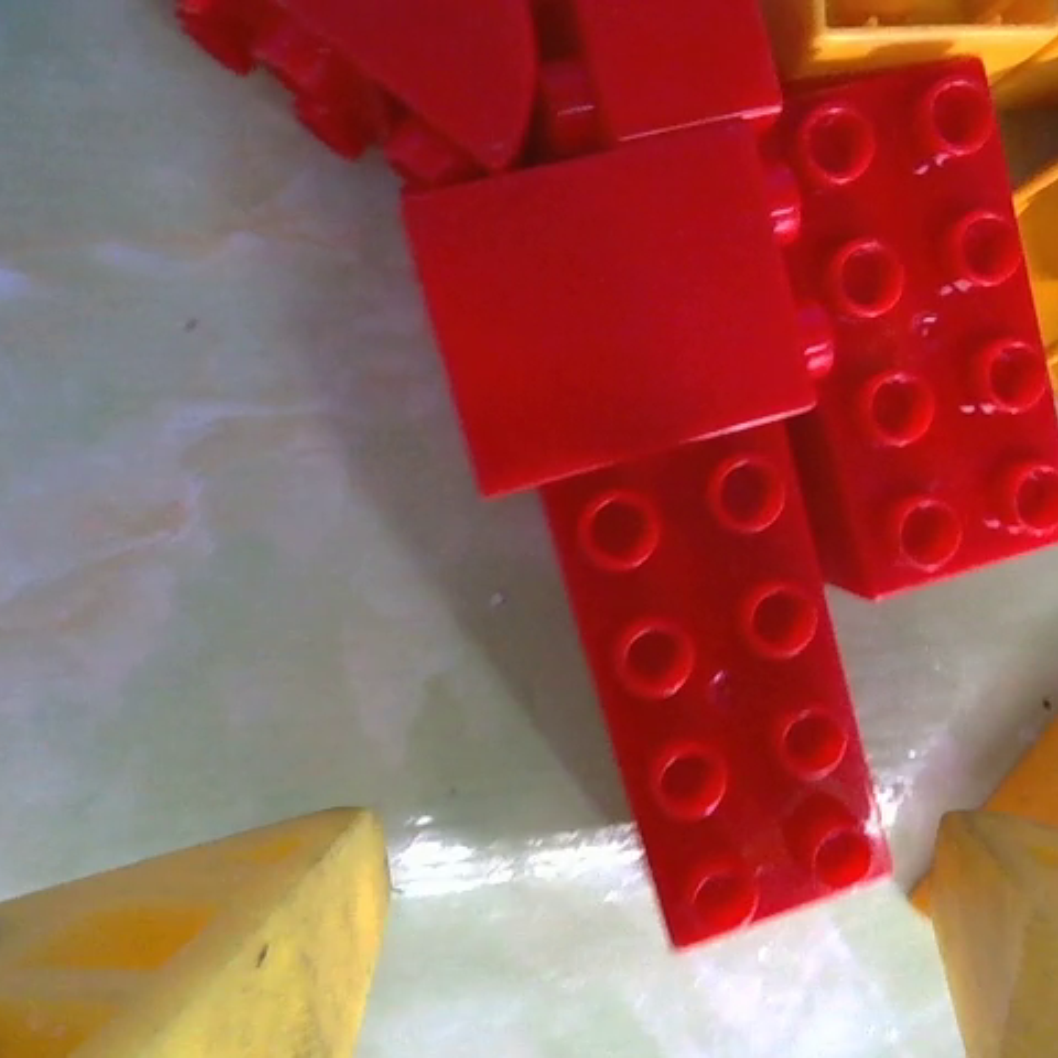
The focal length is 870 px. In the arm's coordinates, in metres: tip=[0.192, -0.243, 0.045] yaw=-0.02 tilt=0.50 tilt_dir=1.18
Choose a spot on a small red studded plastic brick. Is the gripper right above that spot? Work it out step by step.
Small red studded plastic brick: at (695, 585)
Where the gripper would land: (640, 765)
Error right in the picture ≈ 0.006 m
Error up in the picture ≈ 0.022 m
Picture right, in the arm's axes = (cos(yaw), sin(yaw)) = (cos(-0.02), sin(-0.02)) = (1.000, -0.020)
Picture up, in the arm's axes = (-sin(yaw), cos(yaw)) = (0.020, 1.000)
Move = error right * picture right + error up * picture up = 0.006 * (1.000, -0.020) + 0.022 * (0.020, 1.000) = (0.006, 0.022) m
Goal = tip + move = (0.192, -0.243) + (0.006, 0.022) = (0.198, -0.221) m
Length of the move = sqrt(0.006^2 + 0.022^2) = 0.023 m
Lined up (within 0.02 m)? 0.023 >= 0.02, so no
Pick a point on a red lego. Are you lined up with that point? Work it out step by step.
Red lego: at (611, 303)
Where the gripper would land: (640, 765)
Error right in the picture ≈ -0.006 m
Error up in the picture ≈ 0.053 m
Picture right, in the arm's axes = (cos(yaw), sin(yaw)) = (cos(-0.02), sin(-0.02)) = (1.000, -0.020)
Picture up, in the arm's axes = (-sin(yaw), cos(yaw)) = (0.020, 1.000)
Move = error right * picture right + error up * picture up = -0.006 * (1.000, -0.020) + 0.053 * (0.020, 1.000) = (-0.005, 0.053) m
Goal = tip + move = (0.192, -0.243) + (-0.005, 0.053) = (0.187, -0.190) m
Length of the move = sqrt((-0.005)^2 + 0.053^2) = 0.053 m
Lined up (within 0.02 m)? 0.053 >= 0.02, so no
